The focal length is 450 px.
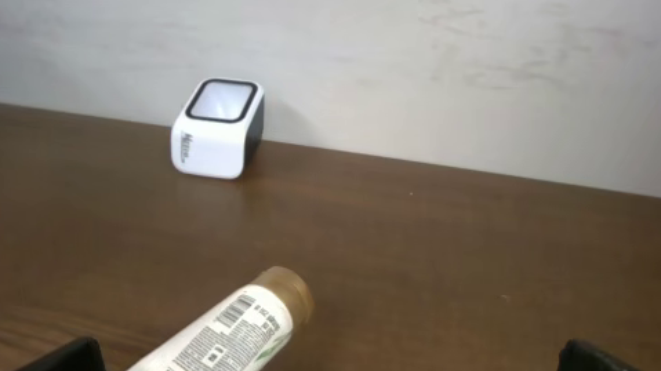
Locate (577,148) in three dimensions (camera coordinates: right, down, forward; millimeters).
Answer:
(318, -48, 579)

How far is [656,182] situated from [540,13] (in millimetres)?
271

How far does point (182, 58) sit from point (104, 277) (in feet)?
1.204

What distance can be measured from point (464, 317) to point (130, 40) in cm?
57.1

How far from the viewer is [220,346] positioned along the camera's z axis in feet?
0.846

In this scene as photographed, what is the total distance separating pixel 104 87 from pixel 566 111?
25.52 inches

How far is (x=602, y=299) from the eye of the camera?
1.274 ft

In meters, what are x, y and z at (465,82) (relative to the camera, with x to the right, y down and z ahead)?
(0.171, -0.131, 0.571)

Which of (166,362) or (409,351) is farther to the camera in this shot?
(409,351)

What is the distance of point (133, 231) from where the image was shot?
431 millimetres

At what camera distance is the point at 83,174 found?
52.4 centimetres

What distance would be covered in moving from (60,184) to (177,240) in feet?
0.613

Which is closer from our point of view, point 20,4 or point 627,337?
point 627,337

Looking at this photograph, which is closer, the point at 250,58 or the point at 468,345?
the point at 468,345

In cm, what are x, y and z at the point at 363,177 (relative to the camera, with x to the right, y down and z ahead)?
(4.2, -1.0, 57.0)

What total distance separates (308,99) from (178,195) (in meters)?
0.226

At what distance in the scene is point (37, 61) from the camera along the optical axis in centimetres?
67.6

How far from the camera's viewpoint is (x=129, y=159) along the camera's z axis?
571mm

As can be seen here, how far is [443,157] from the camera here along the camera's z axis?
0.619 m

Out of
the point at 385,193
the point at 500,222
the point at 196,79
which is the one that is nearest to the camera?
the point at 500,222

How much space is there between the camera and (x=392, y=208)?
506mm

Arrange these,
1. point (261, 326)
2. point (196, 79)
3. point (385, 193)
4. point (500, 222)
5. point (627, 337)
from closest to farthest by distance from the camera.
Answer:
point (261, 326) → point (627, 337) → point (500, 222) → point (385, 193) → point (196, 79)

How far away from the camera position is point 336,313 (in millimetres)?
349
